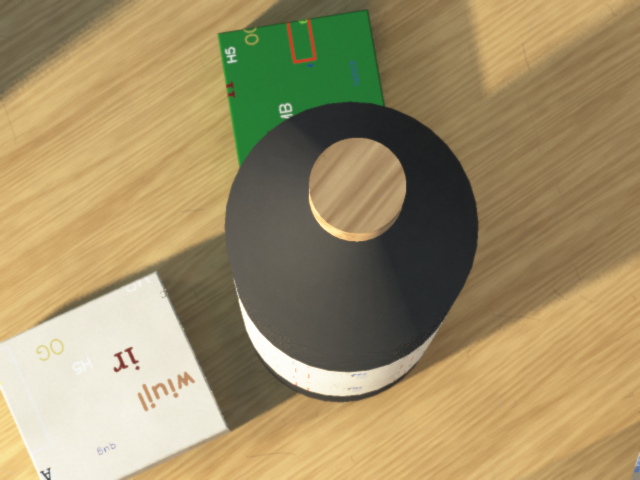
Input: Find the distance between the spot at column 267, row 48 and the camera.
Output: About 92.9cm.
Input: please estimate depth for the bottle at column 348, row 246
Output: About 65.2cm.
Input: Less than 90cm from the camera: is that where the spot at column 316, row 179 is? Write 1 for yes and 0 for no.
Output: 1
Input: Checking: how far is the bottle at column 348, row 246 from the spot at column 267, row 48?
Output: About 29.2cm.
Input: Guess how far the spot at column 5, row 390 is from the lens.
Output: About 90.5cm.
